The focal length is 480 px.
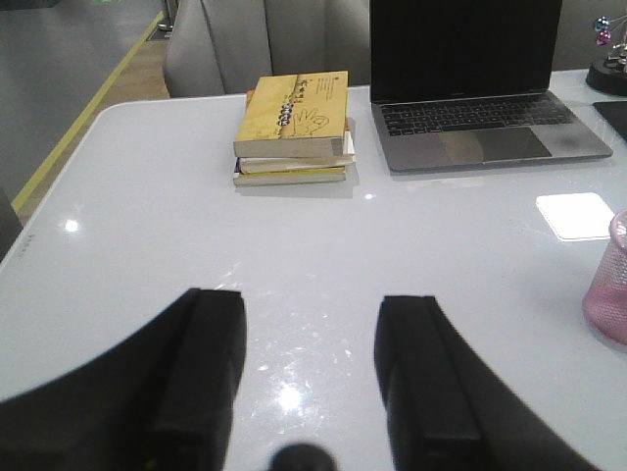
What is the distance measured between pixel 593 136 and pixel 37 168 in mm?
2220

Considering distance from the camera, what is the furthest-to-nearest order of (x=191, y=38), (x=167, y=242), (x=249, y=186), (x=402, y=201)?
1. (x=191, y=38)
2. (x=249, y=186)
3. (x=402, y=201)
4. (x=167, y=242)

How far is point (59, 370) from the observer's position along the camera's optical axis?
17.32 inches

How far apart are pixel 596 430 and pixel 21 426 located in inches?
16.66

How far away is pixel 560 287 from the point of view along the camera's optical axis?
1.586 feet

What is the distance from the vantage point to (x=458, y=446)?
69mm

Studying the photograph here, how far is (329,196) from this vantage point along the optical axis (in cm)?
62.5

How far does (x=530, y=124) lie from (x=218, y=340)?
73.4cm

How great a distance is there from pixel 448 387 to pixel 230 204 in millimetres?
560

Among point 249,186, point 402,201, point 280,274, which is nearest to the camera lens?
point 280,274

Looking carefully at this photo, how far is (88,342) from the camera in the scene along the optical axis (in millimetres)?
461

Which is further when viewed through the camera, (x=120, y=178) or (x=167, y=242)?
(x=120, y=178)

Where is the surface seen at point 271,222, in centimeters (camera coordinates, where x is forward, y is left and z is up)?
(59.0, 5.2, -1.1)

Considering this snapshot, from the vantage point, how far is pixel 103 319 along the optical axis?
1.586 feet

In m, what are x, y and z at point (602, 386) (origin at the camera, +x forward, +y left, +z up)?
(0.400, -0.237, -0.142)

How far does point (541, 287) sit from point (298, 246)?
0.844 feet

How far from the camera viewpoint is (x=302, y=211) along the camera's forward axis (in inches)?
23.72

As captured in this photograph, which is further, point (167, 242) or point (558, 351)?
point (167, 242)

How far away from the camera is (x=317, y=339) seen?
0.45m

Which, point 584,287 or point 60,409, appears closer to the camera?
point 60,409

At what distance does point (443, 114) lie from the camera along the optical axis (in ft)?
2.51

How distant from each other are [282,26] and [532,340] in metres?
0.90

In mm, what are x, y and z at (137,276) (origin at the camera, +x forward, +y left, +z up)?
(529, 194, -69)
